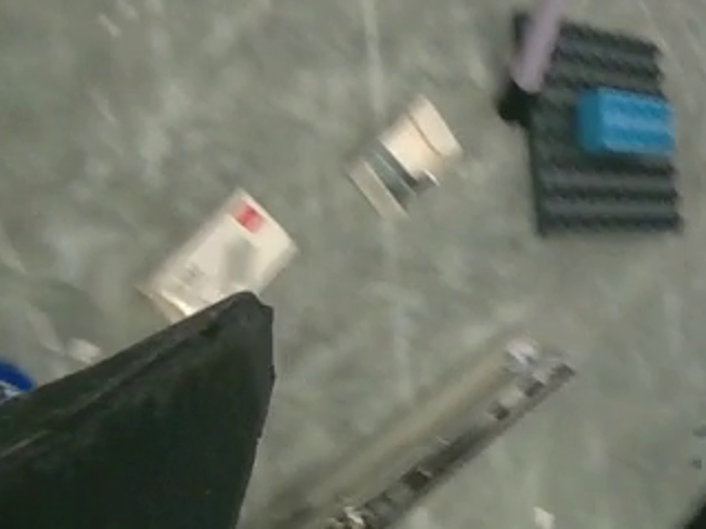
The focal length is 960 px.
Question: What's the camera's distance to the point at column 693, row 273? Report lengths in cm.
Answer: It's roughly 60.0 centimetres from the lens.

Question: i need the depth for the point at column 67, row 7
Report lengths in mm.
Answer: That's 379 millimetres.

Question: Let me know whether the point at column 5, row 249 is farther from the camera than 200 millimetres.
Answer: yes

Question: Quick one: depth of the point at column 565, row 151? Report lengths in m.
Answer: Around 0.523 metres.

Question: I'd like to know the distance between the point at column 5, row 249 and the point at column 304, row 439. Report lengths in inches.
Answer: It comes to 5.3 inches.

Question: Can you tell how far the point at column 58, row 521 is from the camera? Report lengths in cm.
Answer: The depth is 9.9 centimetres.

